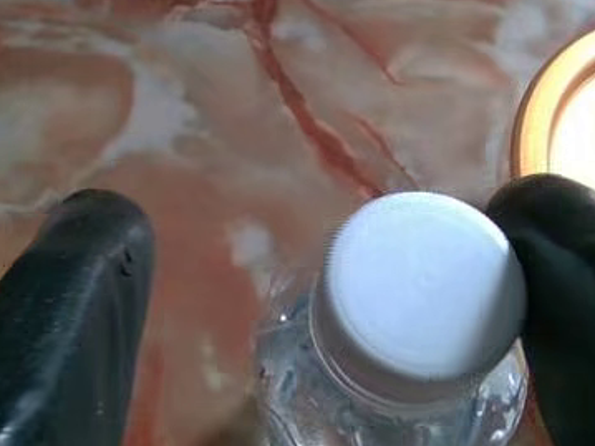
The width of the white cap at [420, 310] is 27mm.
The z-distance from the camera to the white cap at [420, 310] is 88mm.
